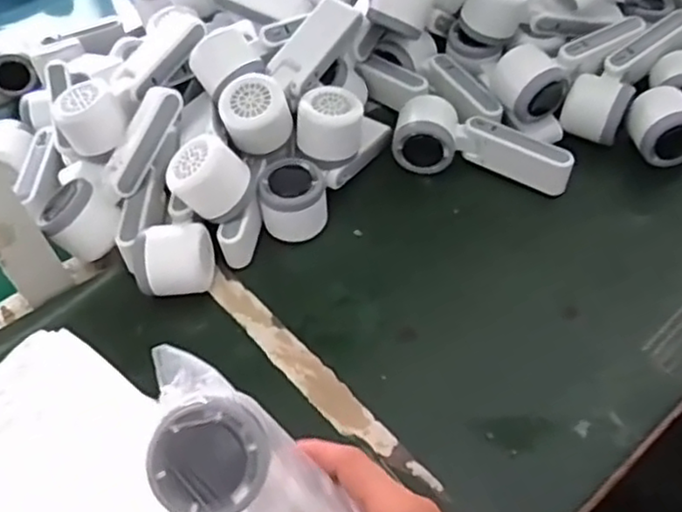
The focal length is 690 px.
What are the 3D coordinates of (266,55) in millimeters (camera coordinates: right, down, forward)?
(-69, -186, 640)

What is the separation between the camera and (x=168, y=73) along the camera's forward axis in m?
0.657

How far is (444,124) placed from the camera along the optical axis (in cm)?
64.7

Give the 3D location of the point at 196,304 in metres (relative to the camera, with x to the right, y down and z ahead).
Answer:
(-0.123, 0.041, 0.585)

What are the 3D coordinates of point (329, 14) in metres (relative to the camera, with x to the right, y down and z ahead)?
(-0.010, -0.221, 0.628)

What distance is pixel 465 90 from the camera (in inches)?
26.98

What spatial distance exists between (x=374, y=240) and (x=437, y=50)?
0.813 ft

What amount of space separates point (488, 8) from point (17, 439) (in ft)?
1.835

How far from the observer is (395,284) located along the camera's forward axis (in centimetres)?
58.2

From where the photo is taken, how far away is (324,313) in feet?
1.894

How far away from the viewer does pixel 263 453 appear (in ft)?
1.084

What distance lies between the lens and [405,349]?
0.538 m

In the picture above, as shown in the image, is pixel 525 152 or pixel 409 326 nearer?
pixel 409 326

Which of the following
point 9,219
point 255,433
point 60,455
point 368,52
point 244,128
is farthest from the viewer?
point 368,52

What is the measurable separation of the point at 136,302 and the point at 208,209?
10.0cm

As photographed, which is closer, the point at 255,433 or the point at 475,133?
the point at 255,433

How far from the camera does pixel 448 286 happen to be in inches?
22.74

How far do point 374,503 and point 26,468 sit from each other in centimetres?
24.6

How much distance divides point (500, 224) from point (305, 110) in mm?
204

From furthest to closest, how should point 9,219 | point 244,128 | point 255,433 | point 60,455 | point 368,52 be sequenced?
point 368,52, point 244,128, point 9,219, point 60,455, point 255,433

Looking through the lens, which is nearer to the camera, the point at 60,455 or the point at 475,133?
the point at 60,455

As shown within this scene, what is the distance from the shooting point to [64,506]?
440mm

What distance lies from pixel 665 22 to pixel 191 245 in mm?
510
